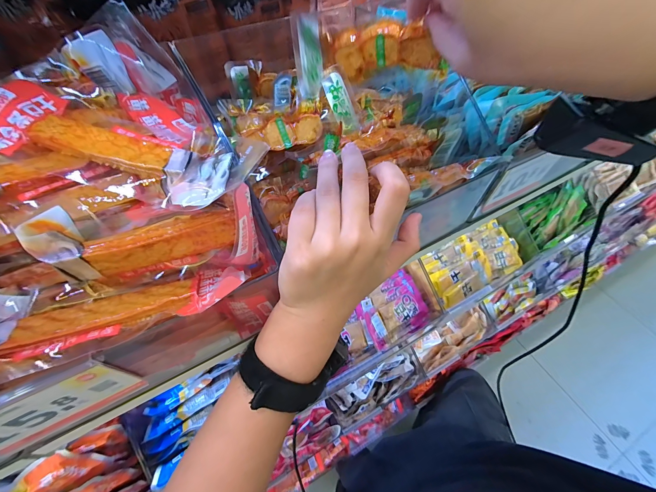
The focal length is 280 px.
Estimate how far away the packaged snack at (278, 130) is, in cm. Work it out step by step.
Opposite edges: (244, 133), (322, 133)
Physical size ≈ 7.7 cm
Size in the image = 322 - 244 = 78 px
Distance = focal length × physical size / size in the image = 280 × 7.7 / 78 = 27.6 cm
